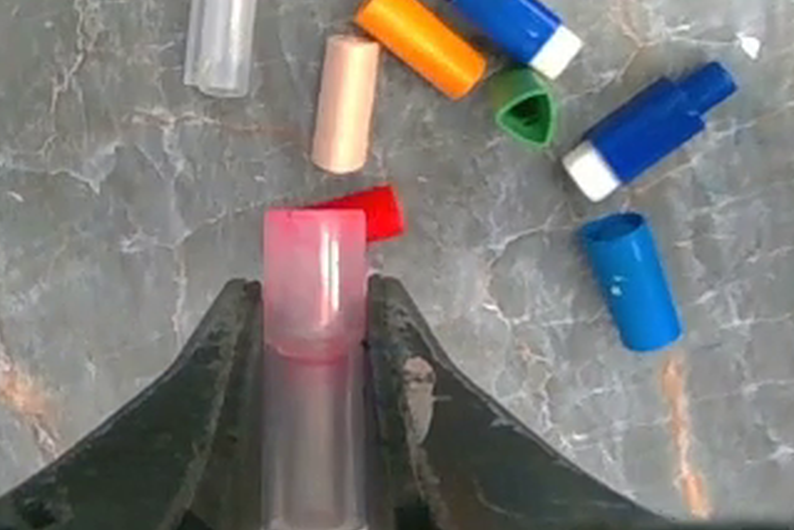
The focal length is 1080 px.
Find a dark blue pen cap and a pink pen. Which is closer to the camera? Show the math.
Dark blue pen cap: at (618, 242), depth ≈ 24.8 cm
Pink pen: at (309, 237), depth ≈ 12.5 cm
Depths: 12.5 < 24.8
Answer: pink pen
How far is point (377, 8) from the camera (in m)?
0.238
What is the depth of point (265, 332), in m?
0.126
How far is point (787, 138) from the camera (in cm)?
25.4
